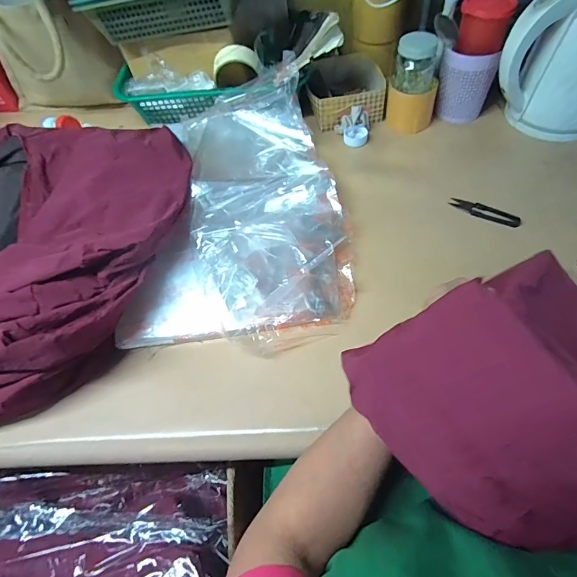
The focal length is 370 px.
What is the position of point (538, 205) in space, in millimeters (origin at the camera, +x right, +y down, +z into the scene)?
(375, -126, 524)

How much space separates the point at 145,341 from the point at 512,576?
0.420 meters

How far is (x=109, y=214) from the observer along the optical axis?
0.499 metres

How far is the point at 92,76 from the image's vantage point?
2.379 ft

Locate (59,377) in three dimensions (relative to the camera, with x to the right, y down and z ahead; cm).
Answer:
(-26.3, 10.1, 44.8)

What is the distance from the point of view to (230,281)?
0.466 m

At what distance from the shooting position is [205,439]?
42.8 cm

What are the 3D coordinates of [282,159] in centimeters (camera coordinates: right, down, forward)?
(-0.9, -21.0, 59.0)

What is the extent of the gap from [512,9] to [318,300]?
0.529 metres

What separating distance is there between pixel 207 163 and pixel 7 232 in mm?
307

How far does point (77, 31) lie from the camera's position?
655mm

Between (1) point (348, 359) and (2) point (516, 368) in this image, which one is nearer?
(2) point (516, 368)

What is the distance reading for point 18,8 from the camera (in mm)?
613

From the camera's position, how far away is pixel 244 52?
23.80 inches

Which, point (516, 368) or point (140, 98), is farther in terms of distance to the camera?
point (140, 98)

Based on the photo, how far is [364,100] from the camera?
634 mm

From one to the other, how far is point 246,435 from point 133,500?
28.5 centimetres

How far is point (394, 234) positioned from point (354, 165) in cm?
14.7

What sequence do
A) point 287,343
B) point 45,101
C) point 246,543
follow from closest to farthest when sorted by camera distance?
point 246,543, point 287,343, point 45,101

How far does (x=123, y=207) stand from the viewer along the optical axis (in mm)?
501

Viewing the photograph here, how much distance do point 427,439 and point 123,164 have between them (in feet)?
1.719

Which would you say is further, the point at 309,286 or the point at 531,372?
the point at 309,286

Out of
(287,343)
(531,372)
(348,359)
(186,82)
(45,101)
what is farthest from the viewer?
(45,101)
